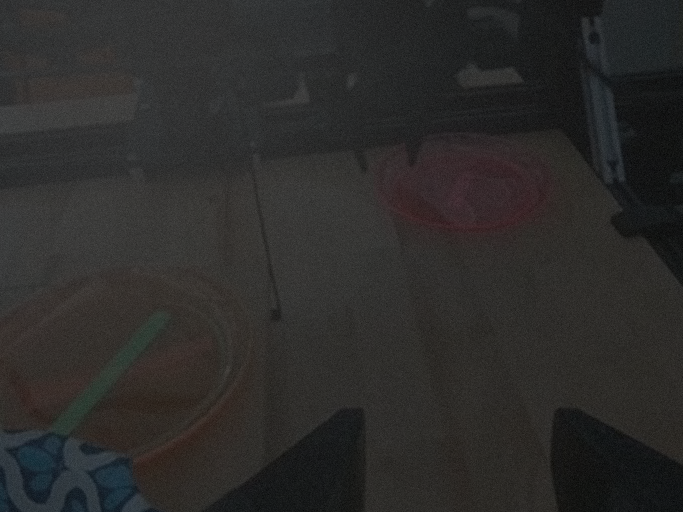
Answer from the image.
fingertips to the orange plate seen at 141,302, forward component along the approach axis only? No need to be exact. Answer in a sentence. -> Along the gripper's pointing direction, the orange plate seen at 141,302 lies ahead of the fingertips by 27 centimetres.
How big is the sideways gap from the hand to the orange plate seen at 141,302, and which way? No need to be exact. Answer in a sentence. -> Measured left/right from the fingertips, the orange plate seen at 141,302 sits 17 centimetres left.
